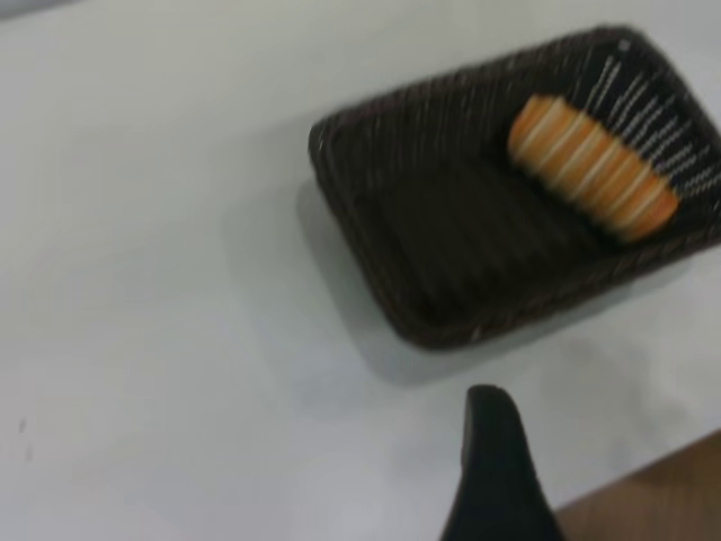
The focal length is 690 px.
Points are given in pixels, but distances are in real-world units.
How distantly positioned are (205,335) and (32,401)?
128 millimetres

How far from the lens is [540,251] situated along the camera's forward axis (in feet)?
1.88

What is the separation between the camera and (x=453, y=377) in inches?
21.21

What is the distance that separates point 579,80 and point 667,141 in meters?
0.09

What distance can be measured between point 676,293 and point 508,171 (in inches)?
6.91

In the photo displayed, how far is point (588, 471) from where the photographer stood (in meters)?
0.52

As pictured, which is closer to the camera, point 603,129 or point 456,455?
point 456,455

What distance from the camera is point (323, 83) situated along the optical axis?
634 millimetres

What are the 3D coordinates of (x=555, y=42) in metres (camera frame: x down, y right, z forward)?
(-0.184, 0.145, 0.539)

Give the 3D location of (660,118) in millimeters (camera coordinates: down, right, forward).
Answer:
(-129, 236, 561)

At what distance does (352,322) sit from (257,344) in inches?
2.98

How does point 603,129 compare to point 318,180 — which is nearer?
point 318,180

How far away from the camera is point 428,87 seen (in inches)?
20.26

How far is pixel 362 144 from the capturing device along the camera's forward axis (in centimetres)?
52.7

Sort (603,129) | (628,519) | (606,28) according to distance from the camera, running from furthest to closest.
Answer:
(628,519), (603,129), (606,28)

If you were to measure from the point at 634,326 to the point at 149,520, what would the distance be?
0.40 m

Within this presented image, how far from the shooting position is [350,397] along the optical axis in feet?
1.72

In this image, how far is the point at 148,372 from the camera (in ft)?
1.69

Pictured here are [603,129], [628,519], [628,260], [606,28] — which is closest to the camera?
[628,260]

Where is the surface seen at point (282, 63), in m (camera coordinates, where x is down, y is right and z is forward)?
(-0.198, -0.079, 0.638)

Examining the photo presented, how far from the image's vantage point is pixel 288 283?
21.85 inches

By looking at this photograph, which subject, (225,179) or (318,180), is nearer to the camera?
(318,180)

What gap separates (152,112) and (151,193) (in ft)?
0.26
